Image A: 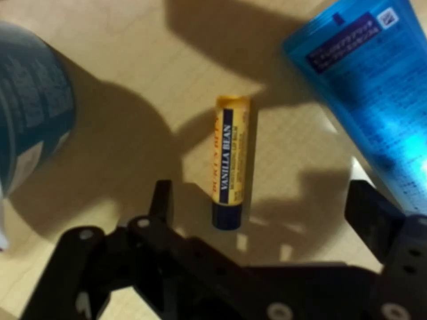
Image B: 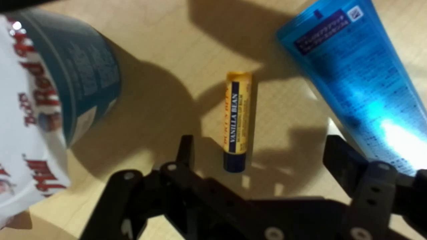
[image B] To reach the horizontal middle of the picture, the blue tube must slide left.
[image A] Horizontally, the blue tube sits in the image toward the right.
